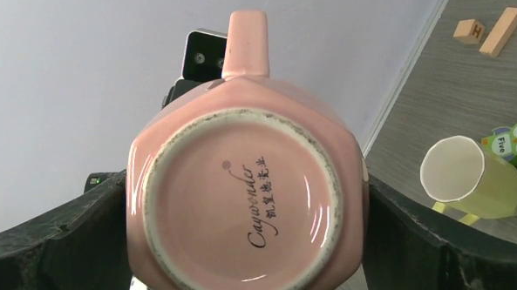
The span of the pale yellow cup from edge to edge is 2.8 inches.
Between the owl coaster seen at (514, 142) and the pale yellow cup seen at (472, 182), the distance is 3.8 inches.
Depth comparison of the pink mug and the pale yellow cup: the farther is the pale yellow cup.
